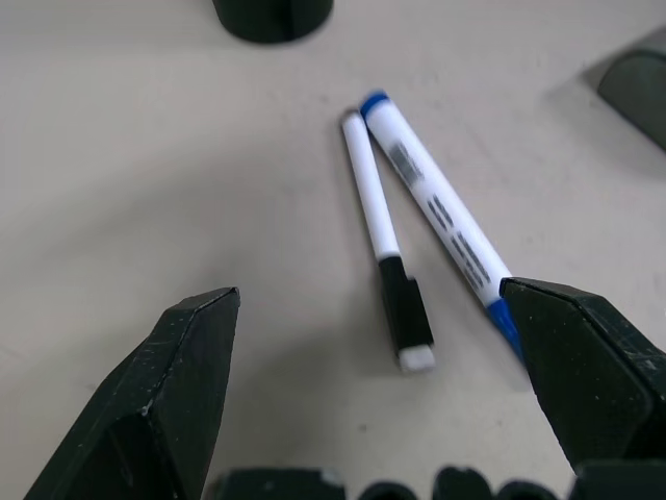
Camera-to-surface at <257, 133> range? Tell me briefly.
Roughly 165 millimeters.
Depth estimate for the surface at <494, 111>, please. Tell me briefly.
The surface at <494, 111> sits about 165 millimeters away.
How far apart are the surface at <447, 232> and the surface at <651, 141> in real space, point to point? Tell me briefly.
Roughly 101 millimeters in a straight line.
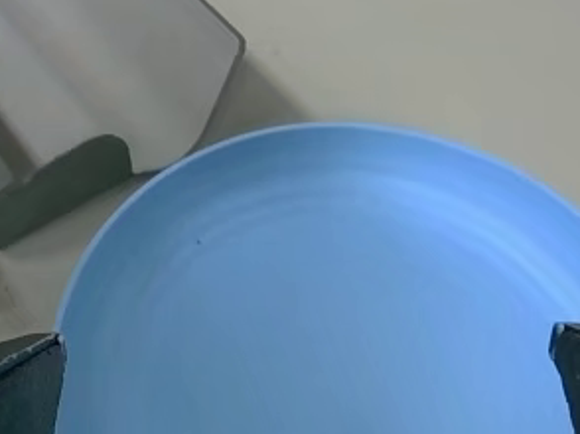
Camera-to-surface at <290, 391> range? Tell me briefly.
Roughly 227 millimeters.
Depth estimate for the surface at <263, 411>, please. Tell me briefly.
The surface at <263, 411> sits about 222 millimeters away.
How far apart are the surface at <513, 314> and the surface at <68, 143> in real space, point to point? Tell me briefly.
Roughly 159 millimeters in a straight line.
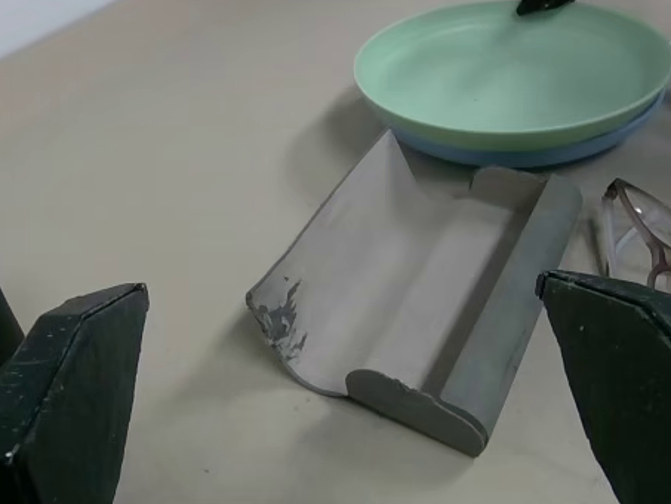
Camera-to-surface at <276, 476> range? Tell me briefly.
Roughly 211 millimeters.
Depth estimate for the surface at <399, 134>, please. Tell me briefly.
The surface at <399, 134> sits about 366 millimeters away.
How far apart are the surface at <399, 134> and the surface at <453, 315> in real space, point to point? Tell me briefly.
Roughly 147 millimeters in a straight line.
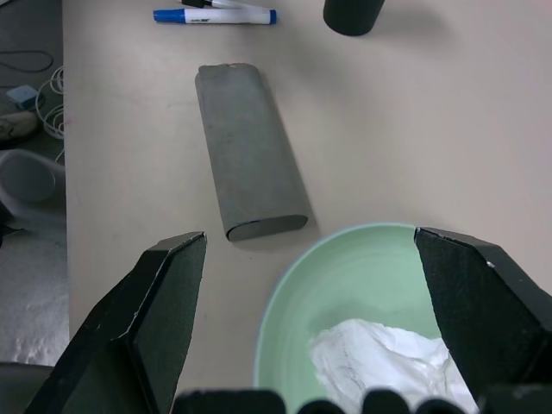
Camera-to-surface at <433, 101> range? Tell me briefly.
Roughly 305 millimeters.
Depth estimate for the surface at <263, 375>, please. Tell me briefly.
The surface at <263, 375> sits about 185 millimeters away.
How far apart are the surface at <138, 46> and the surface at <161, 386> in real space, point to point? Tell me briefly.
Roughly 310 millimeters in a straight line.
